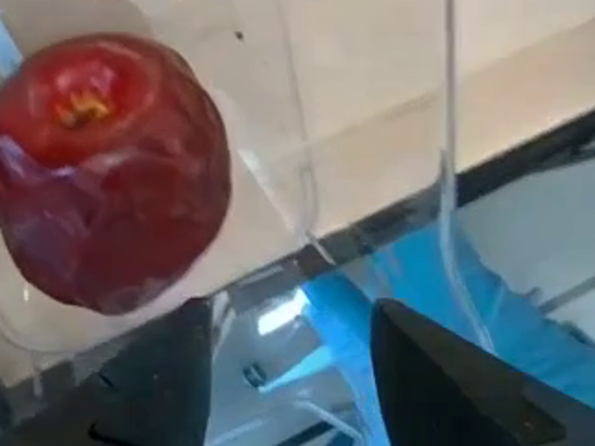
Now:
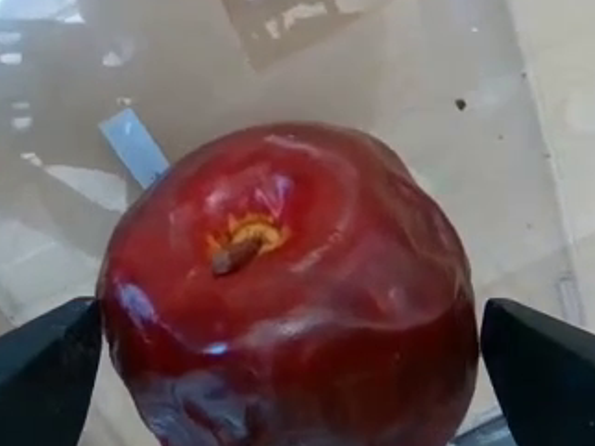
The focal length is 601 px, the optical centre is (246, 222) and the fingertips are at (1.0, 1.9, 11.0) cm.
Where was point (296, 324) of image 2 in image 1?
[117, 157]
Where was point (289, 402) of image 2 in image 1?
[113, 202]
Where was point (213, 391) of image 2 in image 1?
[63, 196]
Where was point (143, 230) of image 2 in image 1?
[10, 100]
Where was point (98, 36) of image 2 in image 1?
out of view
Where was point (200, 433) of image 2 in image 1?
[53, 226]
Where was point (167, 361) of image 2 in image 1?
[31, 180]
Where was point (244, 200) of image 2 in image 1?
[83, 84]
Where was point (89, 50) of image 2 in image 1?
out of view
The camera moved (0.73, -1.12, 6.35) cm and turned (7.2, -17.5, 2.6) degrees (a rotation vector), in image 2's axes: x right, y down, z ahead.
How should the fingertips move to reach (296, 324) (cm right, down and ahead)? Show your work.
In image 1: (117, 157)
Lens distortion: small
Corrected for the turn = (117, 157) rotated by (-7.2, 17.5, -2.6) degrees = (302, 235)
Shift in y = 235 - 324 = -89 px
Pixels from centre = 235 - 222 = 13 px
Depth = (focal length * move down - pixels from centre * move ahead) / shift = (601 * (-1.12) - 13 * 6.35) / (-89) = (-673.12 - 82.55) / (-89) = -755.67 / (-89) = 8.5 cm
Right of the camera = (x - centre x) * depth / focal length = (296 - 246) * 8.5 / 601 = 0.7 cm
Down from the camera = (y - centre y) * depth / focal length = (324 - 222) * 8.5 / 601 = 1.4 cm
From the fingertips = (right, down, depth) - fingertips = (0.7, 1.4, 8.5) - (1.0, 1.9, 11.0) = (-0.3, -0.5, -2.5) cm
Is that point where the fingertips would close? maybe
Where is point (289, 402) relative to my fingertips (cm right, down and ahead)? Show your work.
In image 1: (113, 202)
Lens distortion: small
Corrected for the turn = (113, 202) rotated by (-7.2, 17.5, -2.6) degrees = (300, 280)
Shift in y = 280 - 402 = -122 px
Pixels from centre = 280 - 222 = 58 px
Depth = (focal length * move down - pixels from centre * move ahead) / shift = (601 * (-1.12) - 58 * 6.35) / (-122) = (-673.12 - 368.3) / (-122) = -1041.42 / (-122) = 8.5 cm
Right of the camera = (x - centre x) * depth / focal length = (289 - 246) * 8.5 / 601 = 0.6 cm
Down from the camera = (y - centre y) * depth / focal length = (402 - 222) * 8.5 / 601 = 2.5 cm
From the fingertips = (right, down, depth) - fingertips = (0.6, 2.5, 8.5) - (1.0, 1.9, 11.0) = (-0.4, 0.6, -2.5) cm
Is that point where the fingertips would close? maybe
